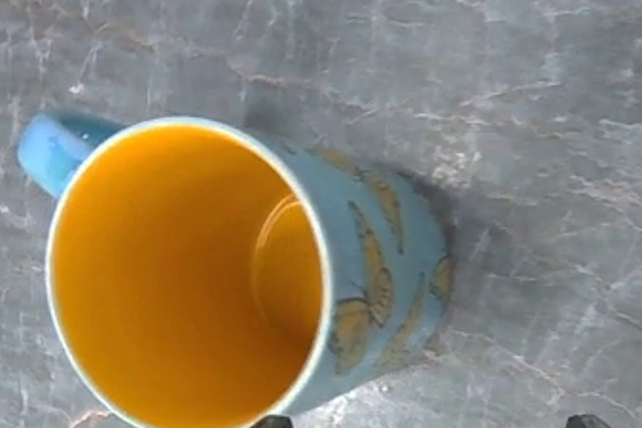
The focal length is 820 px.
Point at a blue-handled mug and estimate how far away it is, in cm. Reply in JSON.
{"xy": [249, 264], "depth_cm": 31.3}
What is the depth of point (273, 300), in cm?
31.7
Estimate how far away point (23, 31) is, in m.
0.351
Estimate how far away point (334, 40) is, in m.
0.312
